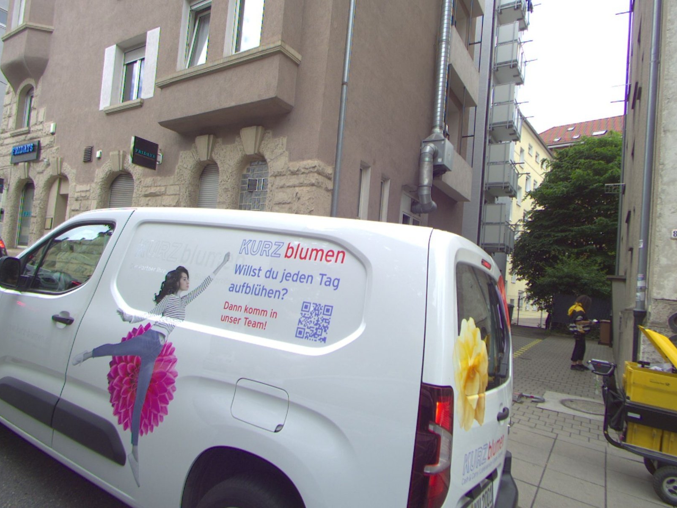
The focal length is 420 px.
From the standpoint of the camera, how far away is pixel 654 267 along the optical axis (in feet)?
16.6

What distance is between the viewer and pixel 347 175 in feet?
27.9

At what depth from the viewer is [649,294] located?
534 cm

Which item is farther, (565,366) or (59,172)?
(59,172)

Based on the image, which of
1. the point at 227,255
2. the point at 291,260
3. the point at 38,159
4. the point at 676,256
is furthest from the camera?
the point at 38,159

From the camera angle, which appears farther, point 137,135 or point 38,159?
point 38,159

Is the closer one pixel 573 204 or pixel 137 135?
pixel 137 135

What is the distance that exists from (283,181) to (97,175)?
692 cm

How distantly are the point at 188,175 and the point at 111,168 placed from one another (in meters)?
3.30

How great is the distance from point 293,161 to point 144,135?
518 centimetres

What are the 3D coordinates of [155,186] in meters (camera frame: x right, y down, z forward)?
(-4.49, -1.60, 10.36)

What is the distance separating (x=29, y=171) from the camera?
14211mm

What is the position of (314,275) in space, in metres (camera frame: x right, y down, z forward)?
(-0.10, 0.08, 1.69)

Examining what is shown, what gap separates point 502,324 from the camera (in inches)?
82.8

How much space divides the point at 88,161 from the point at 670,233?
532 inches

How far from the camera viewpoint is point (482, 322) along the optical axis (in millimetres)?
1859

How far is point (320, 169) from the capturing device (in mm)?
7680

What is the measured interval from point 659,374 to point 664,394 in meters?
0.28

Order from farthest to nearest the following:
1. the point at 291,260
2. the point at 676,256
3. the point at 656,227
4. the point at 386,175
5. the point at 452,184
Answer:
the point at 452,184 → the point at 386,175 → the point at 656,227 → the point at 676,256 → the point at 291,260

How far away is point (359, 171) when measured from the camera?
8841mm

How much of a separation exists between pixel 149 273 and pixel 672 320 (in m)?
5.31

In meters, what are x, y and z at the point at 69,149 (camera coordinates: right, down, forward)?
(-8.18, -3.04, 12.88)

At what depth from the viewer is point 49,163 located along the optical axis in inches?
529
